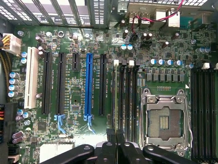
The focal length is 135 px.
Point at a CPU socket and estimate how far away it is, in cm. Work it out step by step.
Position in the image: (162, 119)
Endpoints: (139, 121), (188, 123)
Size in pixels = √((188 - 139)² + (123 - 121)²) = 49 px
Physical size ≈ 7.7 cm
Distance from the camera = focal length · physical size / size in pixels = 135 · 7.7 / 49 = 21.2 cm
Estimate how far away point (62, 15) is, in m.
0.178
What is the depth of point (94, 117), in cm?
20.1
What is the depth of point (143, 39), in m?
0.211
